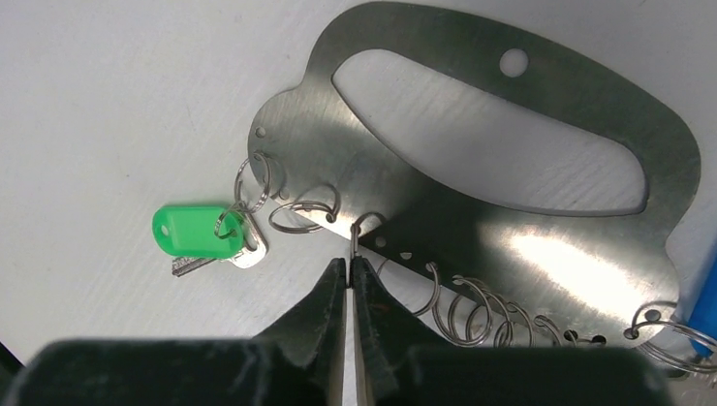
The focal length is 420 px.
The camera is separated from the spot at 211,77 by 0.157 m.
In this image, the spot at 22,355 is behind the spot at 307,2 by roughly 0.108 m.
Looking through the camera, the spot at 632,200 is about 0.126 m away.
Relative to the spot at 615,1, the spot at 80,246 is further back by 0.090 m.
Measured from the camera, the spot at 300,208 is 0.158 m away.
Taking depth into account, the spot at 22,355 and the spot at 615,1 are 0.339 m apart.
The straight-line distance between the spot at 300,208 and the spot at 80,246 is 0.127 m.
